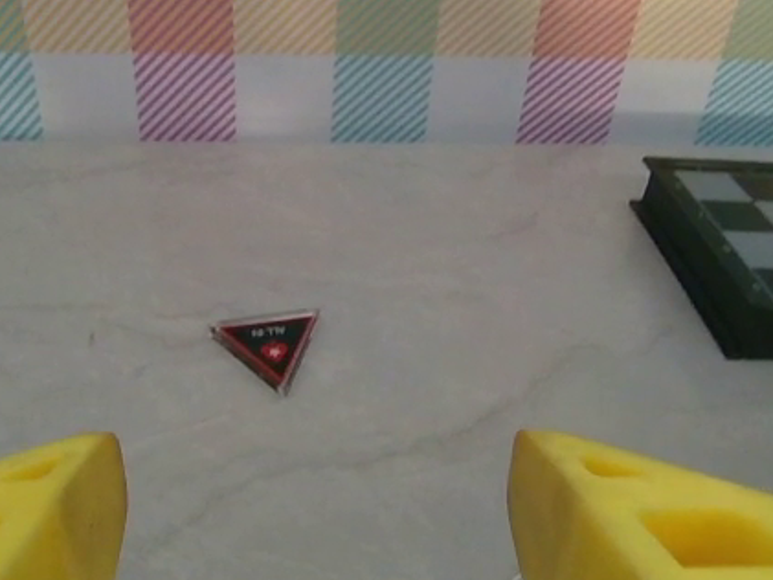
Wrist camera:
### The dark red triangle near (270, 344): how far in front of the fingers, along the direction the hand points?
27.5 cm

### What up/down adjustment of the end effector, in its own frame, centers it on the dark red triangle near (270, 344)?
down by 19.0 cm

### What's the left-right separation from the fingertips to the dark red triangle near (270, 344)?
left by 2.4 cm

